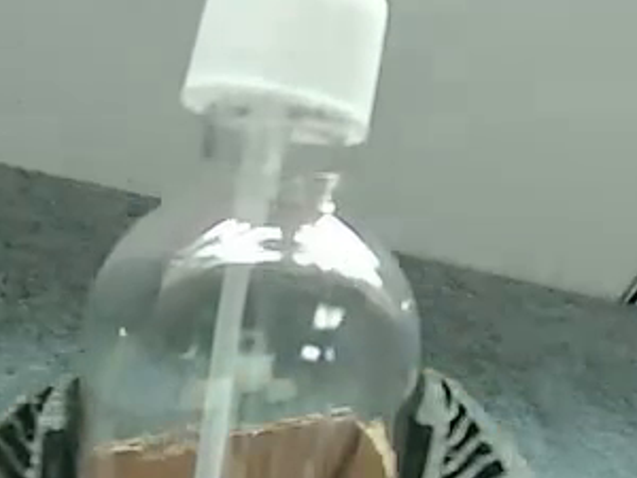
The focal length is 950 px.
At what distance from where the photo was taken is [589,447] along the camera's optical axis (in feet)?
1.16

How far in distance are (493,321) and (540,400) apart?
0.166 feet

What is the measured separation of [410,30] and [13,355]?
204 mm

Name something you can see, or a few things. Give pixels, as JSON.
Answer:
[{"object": "clear bottle", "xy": [251, 313]}]

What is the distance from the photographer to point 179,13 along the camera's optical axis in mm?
349

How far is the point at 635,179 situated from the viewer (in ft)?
1.50

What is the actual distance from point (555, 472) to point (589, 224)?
16.5cm

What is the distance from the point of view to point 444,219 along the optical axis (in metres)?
0.44

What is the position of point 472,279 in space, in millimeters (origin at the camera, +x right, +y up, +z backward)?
(70, -18, -442)

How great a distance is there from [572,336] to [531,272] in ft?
0.16

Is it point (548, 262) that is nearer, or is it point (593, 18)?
point (593, 18)

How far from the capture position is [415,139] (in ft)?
1.34

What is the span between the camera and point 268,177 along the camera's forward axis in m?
0.11

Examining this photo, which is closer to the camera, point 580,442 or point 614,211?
point 580,442

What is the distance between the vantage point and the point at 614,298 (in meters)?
0.50

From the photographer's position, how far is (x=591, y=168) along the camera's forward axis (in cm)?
44.6

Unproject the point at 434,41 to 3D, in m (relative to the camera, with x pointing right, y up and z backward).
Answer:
(0.046, 0.079, -0.387)

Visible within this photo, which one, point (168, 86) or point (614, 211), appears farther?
point (614, 211)
